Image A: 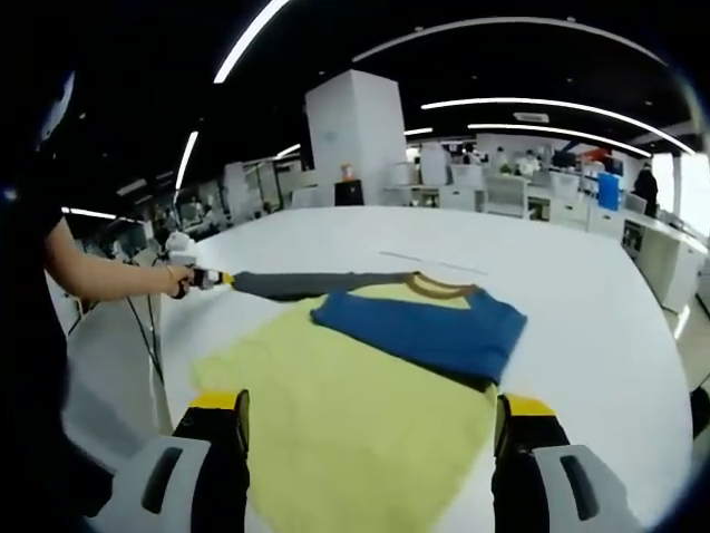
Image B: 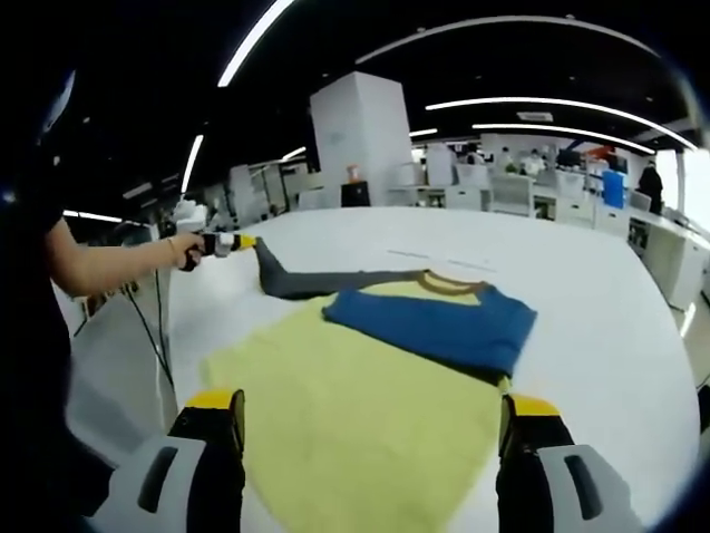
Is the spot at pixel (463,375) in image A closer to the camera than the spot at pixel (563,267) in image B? yes
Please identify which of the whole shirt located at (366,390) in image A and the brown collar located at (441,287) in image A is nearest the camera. the whole shirt
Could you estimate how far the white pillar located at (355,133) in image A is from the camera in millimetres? 2729 mm
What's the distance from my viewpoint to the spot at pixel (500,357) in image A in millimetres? 218 mm
